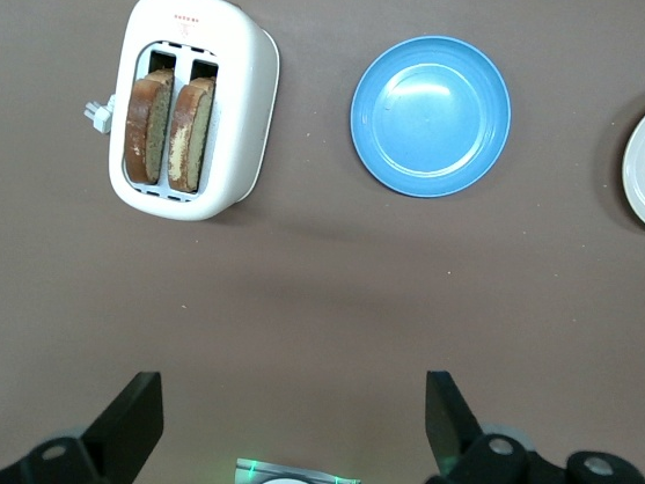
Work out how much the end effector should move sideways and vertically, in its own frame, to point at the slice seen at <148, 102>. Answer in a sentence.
The in-plane displacement from the gripper axis to the slice seen at <148, 102> amounts to 14.3 cm to the left and 13.7 cm up.
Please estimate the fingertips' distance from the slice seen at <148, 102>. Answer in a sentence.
The slice seen at <148, 102> lies roughly 31.1 cm from the fingertips.
